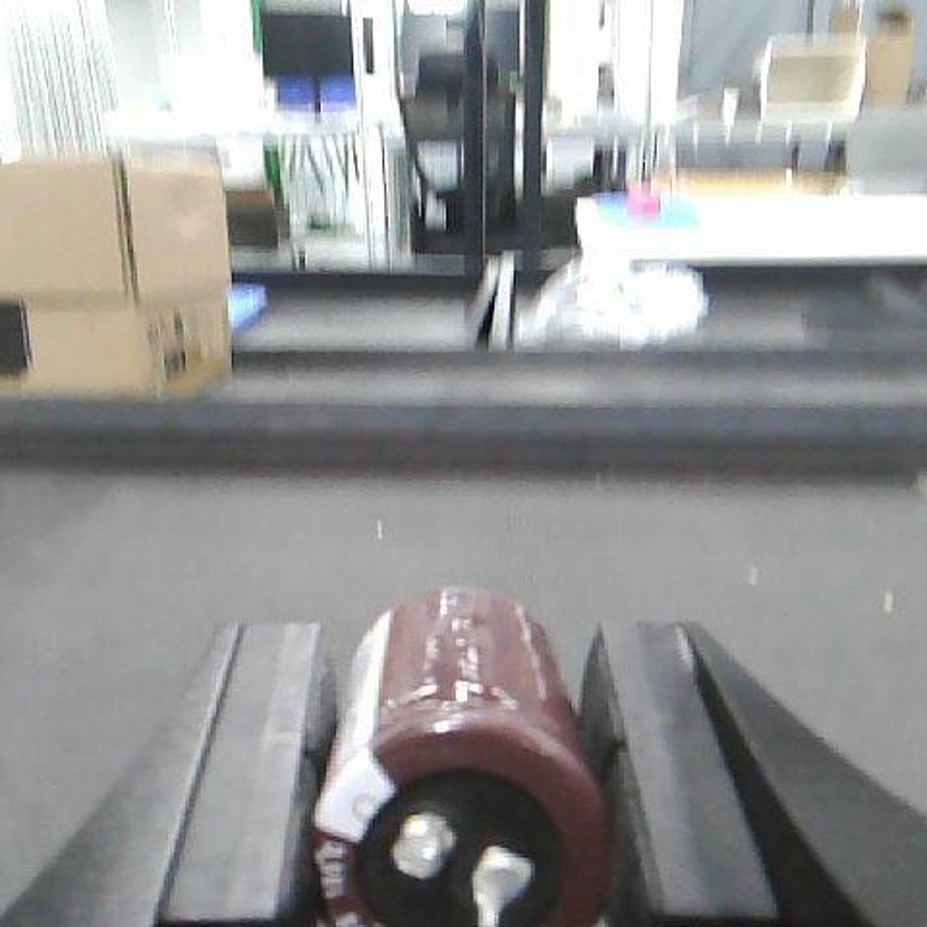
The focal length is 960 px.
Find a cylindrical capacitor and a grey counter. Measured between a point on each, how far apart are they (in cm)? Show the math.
Cylindrical capacitor: pixel (452, 678), depth ≈ 9.6 cm
Grey counter: pixel (72, 580), depth ≈ 73.7 cm
Gap across the image ≈ 30.6 cm
Depth gap = 73.7 - 9.6 = 64.1 cm
Distance = √(gap across the image² + depth gap²) = √(30.6² + 64.1²) = 71.0 cm
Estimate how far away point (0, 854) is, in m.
0.492
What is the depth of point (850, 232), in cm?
187.5
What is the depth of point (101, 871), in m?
0.072
